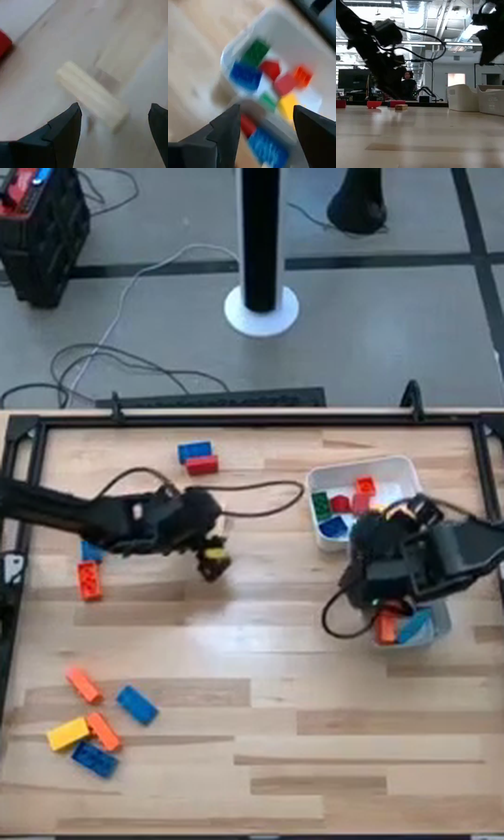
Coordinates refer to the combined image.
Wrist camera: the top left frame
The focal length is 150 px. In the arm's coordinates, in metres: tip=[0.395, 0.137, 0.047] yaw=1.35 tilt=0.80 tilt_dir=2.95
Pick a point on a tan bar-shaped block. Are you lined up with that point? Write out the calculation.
Tan bar-shaped block: pixel (91, 95)
Going straight down, the gripper lands at: (112, 119)
Gap right in the picture: about -0.018 m
Gap up in the picture: about 0.023 m
Picture right, in the arm's axes = (cos(yaw), sin(yaw)) = (cos(1.35), sin(1.35)) = (0.219, 0.976)
Picture up, in the arm's axes = (-sin(yaw), cos(yaw)) = (-0.976, 0.219)
Move = gap right * picture right + gap up * picture up = -0.018 * (0.219, 0.976) + 0.023 * (-0.976, 0.219) = (-0.026, -0.013) m
Target = tip + move = (0.395, 0.137) + (-0.026, -0.013) = (0.369, 0.124) m
Length of the move = sqrt((-0.026)^2 + (-0.013)^2) = 0.029 m
Lined up (within 0.02 m)? 0.029 >= 0.02, so no
